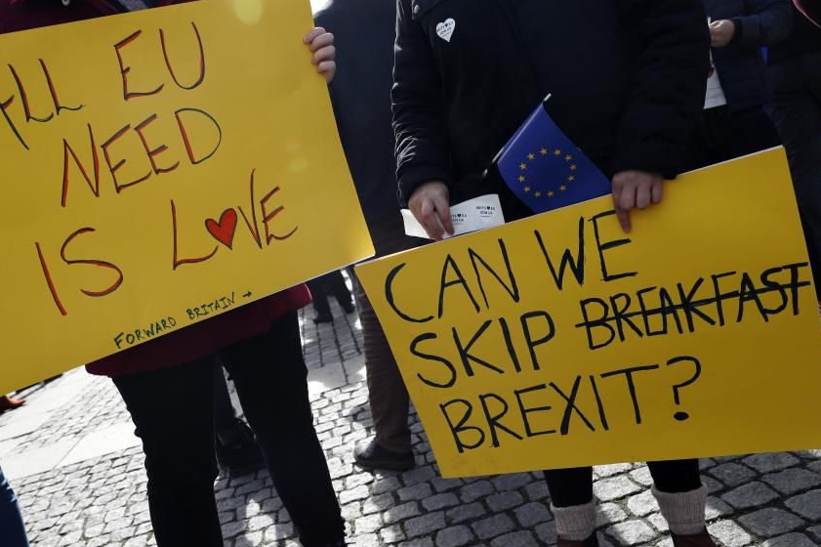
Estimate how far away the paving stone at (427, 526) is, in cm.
258.2
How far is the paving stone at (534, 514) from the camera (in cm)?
246.5
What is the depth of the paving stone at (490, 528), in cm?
245.1
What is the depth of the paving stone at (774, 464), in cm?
236.7
